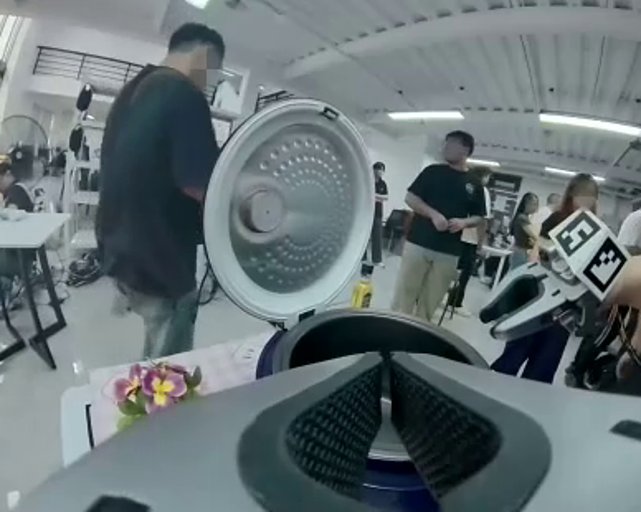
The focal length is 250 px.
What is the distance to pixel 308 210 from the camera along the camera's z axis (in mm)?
319

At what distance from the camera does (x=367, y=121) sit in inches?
161.73

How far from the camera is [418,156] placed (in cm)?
411.4

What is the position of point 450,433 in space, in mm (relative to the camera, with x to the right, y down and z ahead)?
(39, 60, 66)

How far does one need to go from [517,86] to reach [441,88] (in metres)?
1.043

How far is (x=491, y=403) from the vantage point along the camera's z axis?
0.188ft

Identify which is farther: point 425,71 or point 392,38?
point 425,71

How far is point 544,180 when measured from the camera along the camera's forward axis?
11.554 ft

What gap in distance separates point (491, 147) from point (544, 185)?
135.2 centimetres

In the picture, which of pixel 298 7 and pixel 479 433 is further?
pixel 298 7

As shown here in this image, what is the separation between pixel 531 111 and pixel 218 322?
443.7 centimetres

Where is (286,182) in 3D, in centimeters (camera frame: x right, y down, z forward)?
(-4.0, -8.3, 28.0)

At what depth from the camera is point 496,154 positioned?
3867 mm

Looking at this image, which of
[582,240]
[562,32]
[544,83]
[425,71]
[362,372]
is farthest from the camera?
[425,71]

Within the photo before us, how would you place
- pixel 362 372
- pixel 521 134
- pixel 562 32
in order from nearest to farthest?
pixel 362 372
pixel 562 32
pixel 521 134

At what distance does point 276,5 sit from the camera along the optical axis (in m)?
1.833

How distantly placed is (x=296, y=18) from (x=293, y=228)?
2.988 metres

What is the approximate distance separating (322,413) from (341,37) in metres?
3.266

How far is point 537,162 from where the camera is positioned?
3.395m

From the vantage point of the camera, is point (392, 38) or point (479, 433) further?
point (392, 38)

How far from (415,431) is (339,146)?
32.0cm

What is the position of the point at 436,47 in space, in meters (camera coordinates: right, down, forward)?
(1.095, -2.156, 1.856)

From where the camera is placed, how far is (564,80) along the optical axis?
141.2 centimetres
